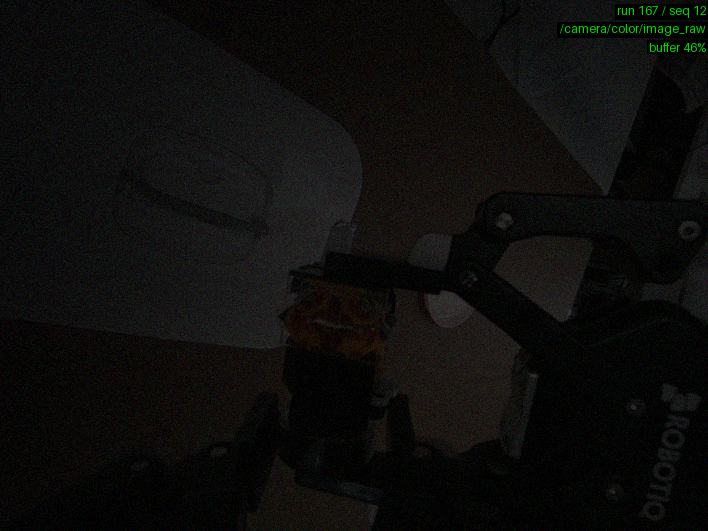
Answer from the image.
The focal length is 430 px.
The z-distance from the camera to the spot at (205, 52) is 325 millimetres.
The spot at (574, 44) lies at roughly 938 millimetres from the camera.
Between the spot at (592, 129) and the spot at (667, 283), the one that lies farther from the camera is the spot at (592, 129).
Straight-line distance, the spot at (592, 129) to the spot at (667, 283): 1180 millimetres.
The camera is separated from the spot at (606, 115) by 1136 millimetres.
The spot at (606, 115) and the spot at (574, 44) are 285 millimetres apart.
